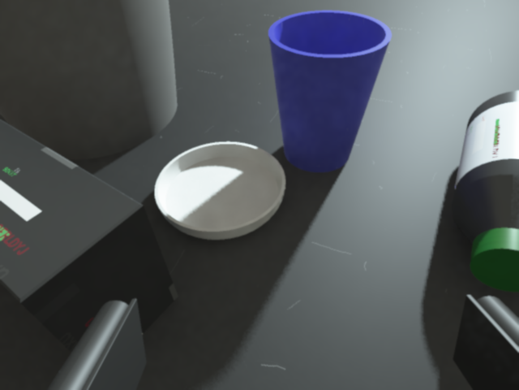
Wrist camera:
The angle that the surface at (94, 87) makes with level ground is 83 degrees.
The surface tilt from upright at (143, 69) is 7 degrees.
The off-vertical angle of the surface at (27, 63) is 6 degrees.
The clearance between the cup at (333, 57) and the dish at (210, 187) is 1.4 cm.
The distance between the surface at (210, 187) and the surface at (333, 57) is 11.6 cm.
